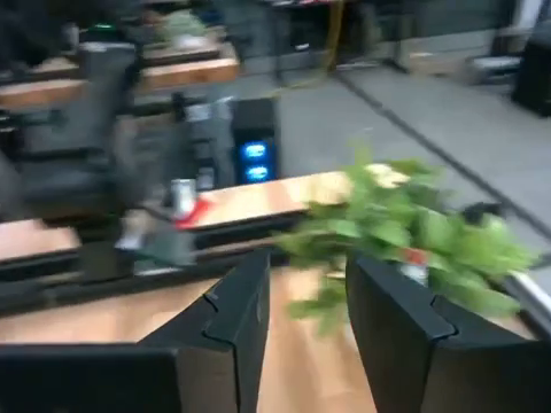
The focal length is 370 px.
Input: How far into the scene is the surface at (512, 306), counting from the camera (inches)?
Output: Approximately 7.9in
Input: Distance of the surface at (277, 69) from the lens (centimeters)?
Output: Approximately 415.4cm
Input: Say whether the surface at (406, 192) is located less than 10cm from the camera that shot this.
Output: No
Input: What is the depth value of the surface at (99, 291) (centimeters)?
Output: Approximately 37.7cm
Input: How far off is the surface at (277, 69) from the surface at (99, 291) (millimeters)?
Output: Approximately 4113mm
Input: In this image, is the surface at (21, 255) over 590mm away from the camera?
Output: No
